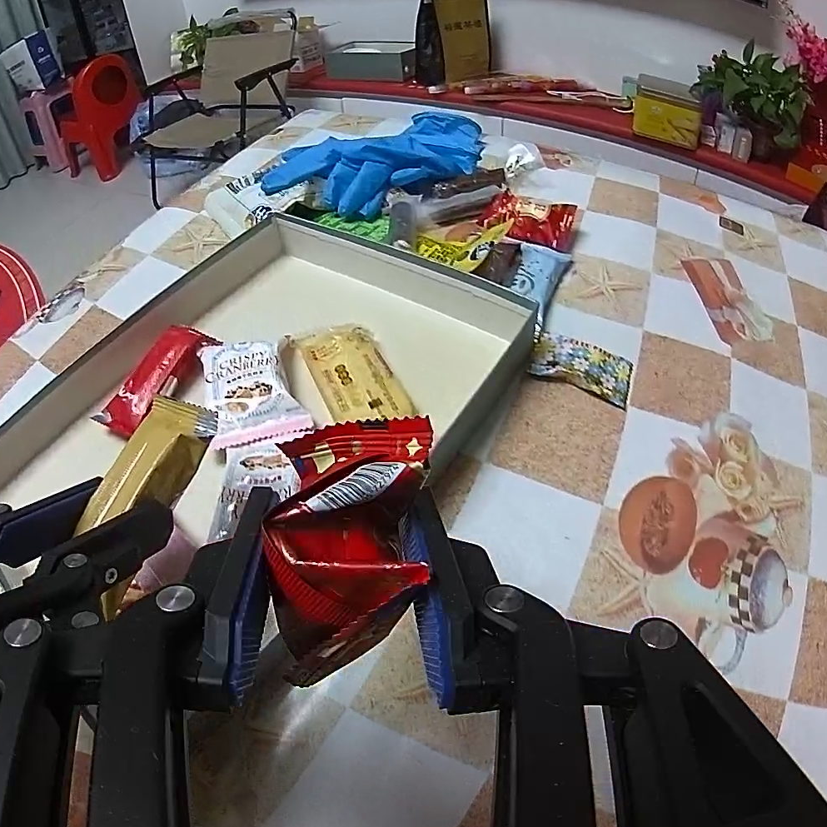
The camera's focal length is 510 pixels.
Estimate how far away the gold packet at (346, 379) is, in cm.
26.9
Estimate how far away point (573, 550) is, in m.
0.20
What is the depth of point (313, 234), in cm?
34.3
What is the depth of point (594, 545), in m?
0.20
